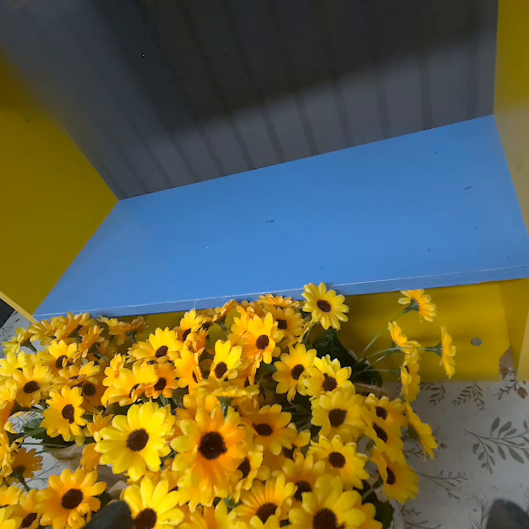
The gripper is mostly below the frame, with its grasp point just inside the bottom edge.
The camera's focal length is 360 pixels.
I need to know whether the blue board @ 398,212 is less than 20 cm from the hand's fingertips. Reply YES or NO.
NO
